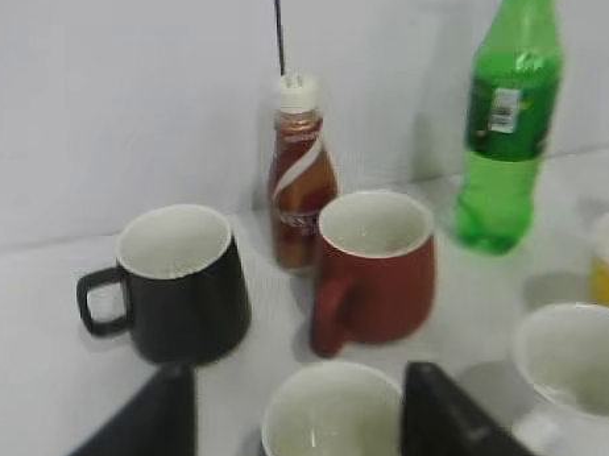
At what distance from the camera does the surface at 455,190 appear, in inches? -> ~24.5 in.
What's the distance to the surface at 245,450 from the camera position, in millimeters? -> ~402 mm.
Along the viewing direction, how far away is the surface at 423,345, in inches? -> ~18.3 in.
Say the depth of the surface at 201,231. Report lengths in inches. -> ~18.5 in.
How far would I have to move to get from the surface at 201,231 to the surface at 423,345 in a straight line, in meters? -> ~0.180 m.
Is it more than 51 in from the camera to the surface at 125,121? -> No.
